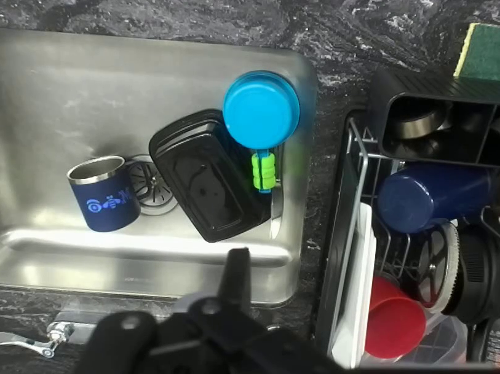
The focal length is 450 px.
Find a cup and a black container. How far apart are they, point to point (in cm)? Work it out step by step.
Cup: pixel (98, 178), depth: about 67.6 cm
Black container: pixel (200, 158), depth: about 69.4 cm
Offset across the image: about 15.2 cm
Depth offset = 69.4 - 67.6 = 1.8 cm
Straight-line distance = sqrt(offset across the image^2 + depth offset^2) = sqrt(15.2^2 + 1.8^2) = 15.3 cm
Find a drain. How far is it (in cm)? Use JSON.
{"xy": [153, 191], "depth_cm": 76.3}
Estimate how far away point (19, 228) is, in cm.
78.8
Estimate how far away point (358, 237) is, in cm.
46.2
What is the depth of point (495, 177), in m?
0.501
